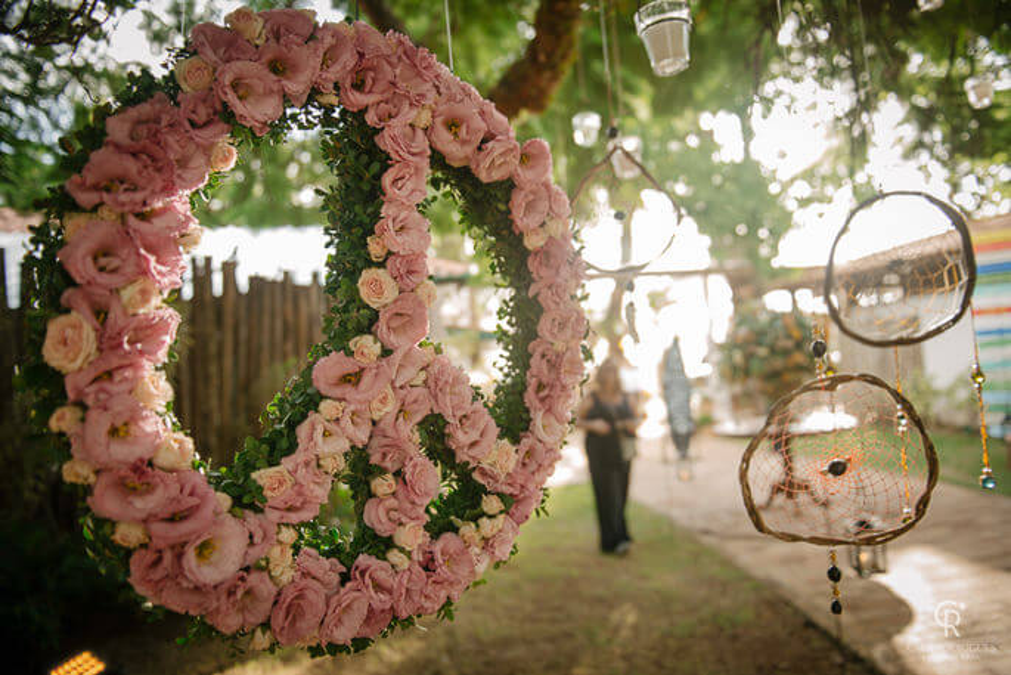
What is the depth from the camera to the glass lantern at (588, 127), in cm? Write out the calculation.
Opposite edges: (586, 111), (586, 147)
Actual size across the line of sight: about 26.6 cm
Apparent size = 147 - 111 = 36 px
Focal length: about 560 px
Distance = focal length * actual size / apparent size = 560 * 26.6 / 36 = 413.8 cm
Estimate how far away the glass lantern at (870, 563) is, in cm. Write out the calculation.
Opposite edges: (849, 561), (888, 561)
Actual size across the line of sight: about 26.3 cm
Apparent size = 888 - 849 = 39 px
Distance = focal length * actual size / apparent size = 560 * 26.3 / 39 = 377.6 cm
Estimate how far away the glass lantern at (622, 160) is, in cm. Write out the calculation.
Opposite edges: (610, 140), (631, 179)
Actual size across the line of sight: about 21.6 cm
Apparent size = sqrt((631 - 610)^2 + (179 - 140)^2) = 44 px
Distance = focal length * actual size / apparent size = 560 * 21.6 / 44 = 274.9 cm
